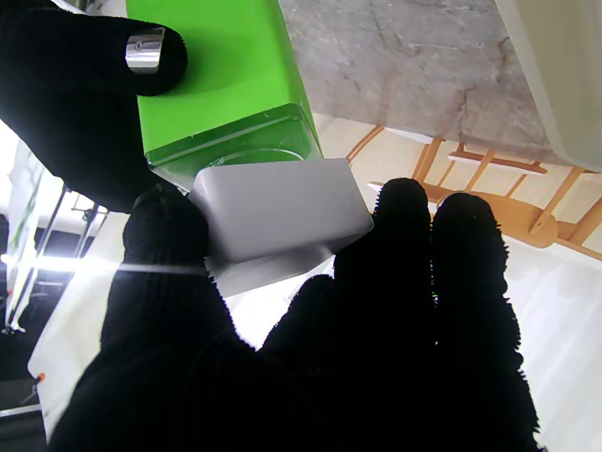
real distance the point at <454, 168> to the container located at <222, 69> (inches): 19.9
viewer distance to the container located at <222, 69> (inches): 5.5
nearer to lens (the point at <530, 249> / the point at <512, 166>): point at <530, 249>
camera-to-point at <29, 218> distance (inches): 66.3
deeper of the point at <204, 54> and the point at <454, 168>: point at <454, 168>
